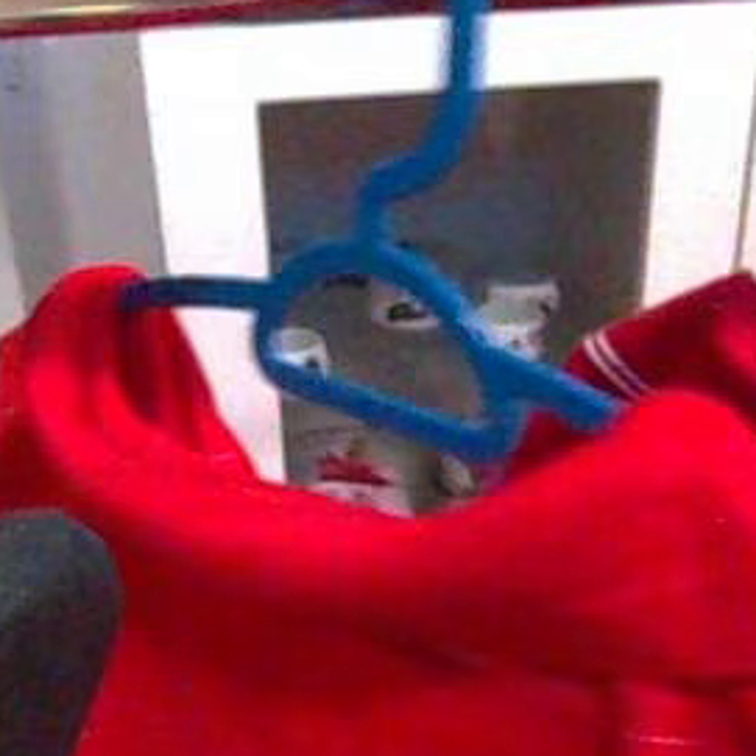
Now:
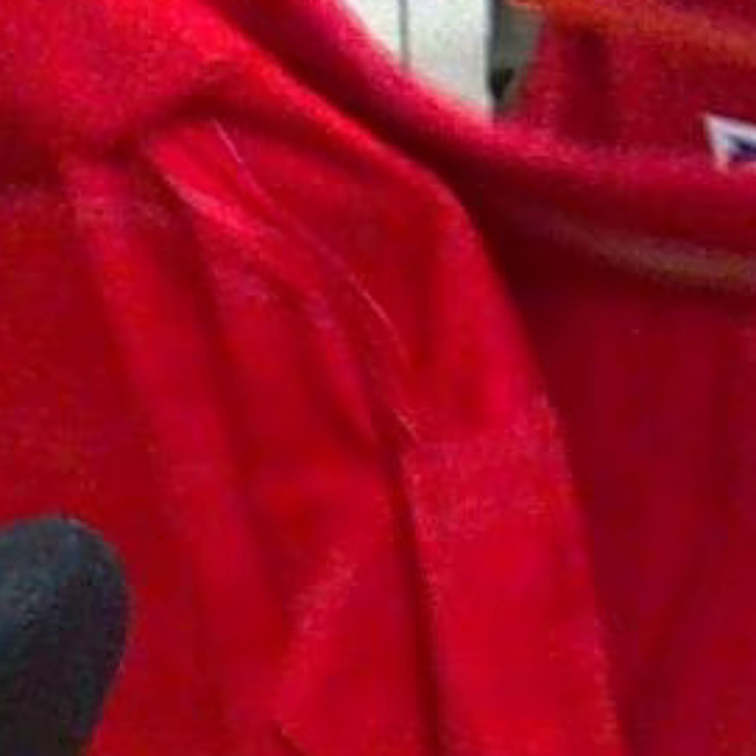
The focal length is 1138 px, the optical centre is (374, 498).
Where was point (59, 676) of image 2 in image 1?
on the gripper
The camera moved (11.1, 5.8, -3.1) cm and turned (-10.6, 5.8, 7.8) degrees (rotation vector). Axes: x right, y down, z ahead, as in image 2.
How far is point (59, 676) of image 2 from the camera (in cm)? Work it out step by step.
In image 1: it moves with the camera, so can't triangulate
Estimated depth ≈ 8.4 cm
